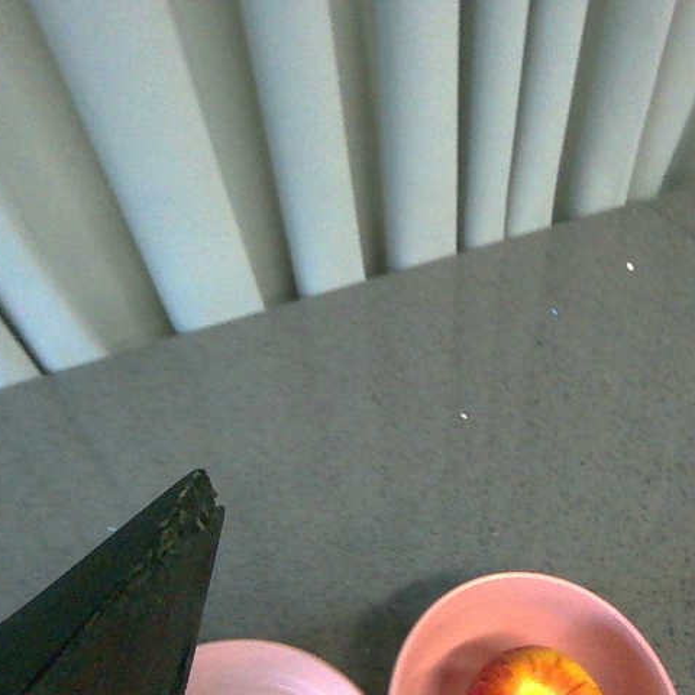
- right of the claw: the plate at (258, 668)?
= No
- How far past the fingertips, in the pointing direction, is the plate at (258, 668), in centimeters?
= 10.2
